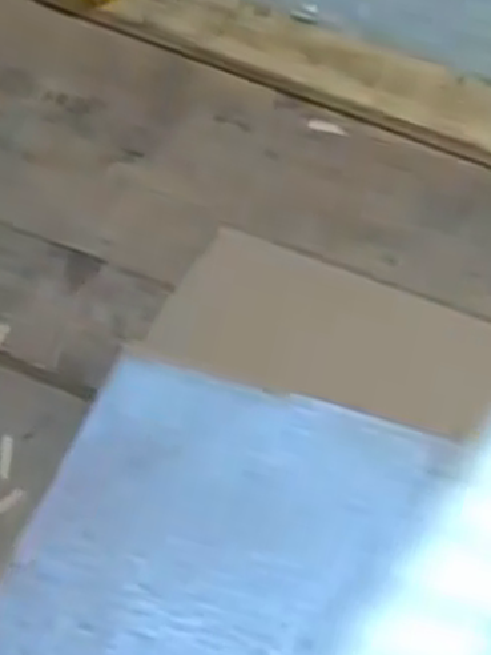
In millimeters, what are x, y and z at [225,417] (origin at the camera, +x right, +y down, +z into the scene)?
(-13, 59, 687)

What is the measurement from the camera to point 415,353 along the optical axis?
0.725m

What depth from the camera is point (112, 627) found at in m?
0.604

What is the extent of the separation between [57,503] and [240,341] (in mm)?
177

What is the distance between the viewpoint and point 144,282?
0.790 m

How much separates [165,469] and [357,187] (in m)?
0.302

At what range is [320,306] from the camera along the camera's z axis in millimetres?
738

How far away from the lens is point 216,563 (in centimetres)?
62.8

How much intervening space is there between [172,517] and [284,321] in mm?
168

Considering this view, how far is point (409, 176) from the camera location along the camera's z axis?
0.842 m

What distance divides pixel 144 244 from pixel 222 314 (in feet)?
0.369

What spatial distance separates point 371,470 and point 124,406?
0.166m

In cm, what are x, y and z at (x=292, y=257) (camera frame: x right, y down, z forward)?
(3.3, -4.8, 74.4)

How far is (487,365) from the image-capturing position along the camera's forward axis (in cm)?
71.3

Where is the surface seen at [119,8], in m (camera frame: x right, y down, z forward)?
(-0.111, -0.280, 0.962)

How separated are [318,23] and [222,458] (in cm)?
44.7

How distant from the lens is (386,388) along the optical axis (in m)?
0.728

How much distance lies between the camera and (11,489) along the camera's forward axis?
710 millimetres
